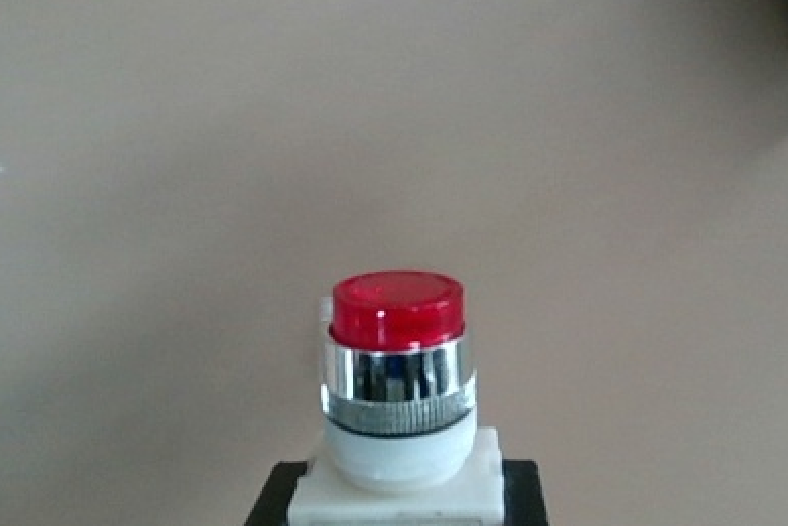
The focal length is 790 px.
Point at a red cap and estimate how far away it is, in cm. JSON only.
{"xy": [392, 309], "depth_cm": 13.4}
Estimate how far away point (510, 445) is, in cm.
41.9
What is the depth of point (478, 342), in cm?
40.1
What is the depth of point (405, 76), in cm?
36.5
